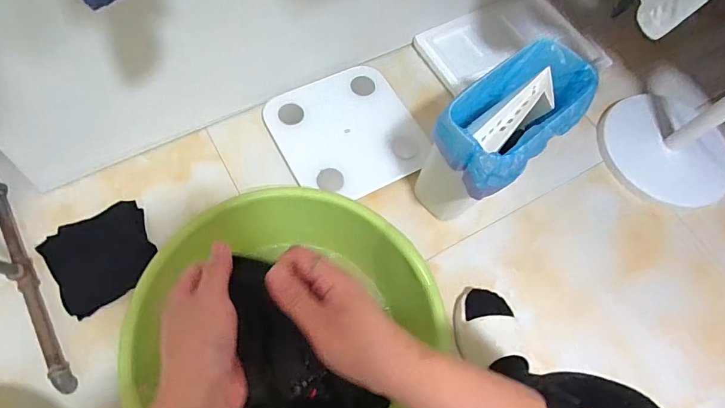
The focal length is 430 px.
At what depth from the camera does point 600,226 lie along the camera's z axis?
0.95 meters

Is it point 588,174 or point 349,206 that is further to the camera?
point 588,174

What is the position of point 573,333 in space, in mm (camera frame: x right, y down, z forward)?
(377, 233, 796)

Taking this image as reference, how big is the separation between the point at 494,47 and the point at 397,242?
68.0 centimetres

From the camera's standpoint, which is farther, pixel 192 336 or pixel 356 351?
pixel 356 351

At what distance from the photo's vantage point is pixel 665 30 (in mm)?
673

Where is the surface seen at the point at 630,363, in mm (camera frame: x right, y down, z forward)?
(470, 282, 788)

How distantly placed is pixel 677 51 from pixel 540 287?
2.202 ft

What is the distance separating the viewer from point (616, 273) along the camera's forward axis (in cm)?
91.4

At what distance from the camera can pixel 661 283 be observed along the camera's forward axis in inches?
34.47

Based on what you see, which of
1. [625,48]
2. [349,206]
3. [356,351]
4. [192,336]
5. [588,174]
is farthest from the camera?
[625,48]

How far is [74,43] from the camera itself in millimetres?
703

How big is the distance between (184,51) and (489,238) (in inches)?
27.48

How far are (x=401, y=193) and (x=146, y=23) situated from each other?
580 mm

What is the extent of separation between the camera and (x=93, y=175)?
81.6cm

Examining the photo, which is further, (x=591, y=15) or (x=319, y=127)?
(x=591, y=15)

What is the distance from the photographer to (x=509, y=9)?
1092mm

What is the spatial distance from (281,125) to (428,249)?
0.41 metres

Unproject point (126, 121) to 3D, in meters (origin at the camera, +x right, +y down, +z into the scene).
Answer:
(-0.464, -0.161, 0.809)

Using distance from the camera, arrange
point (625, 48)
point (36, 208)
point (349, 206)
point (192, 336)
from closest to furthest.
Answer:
point (192, 336)
point (349, 206)
point (36, 208)
point (625, 48)

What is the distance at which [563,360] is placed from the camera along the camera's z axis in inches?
31.07

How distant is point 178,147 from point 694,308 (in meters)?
1.06

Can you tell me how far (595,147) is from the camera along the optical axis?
3.242ft
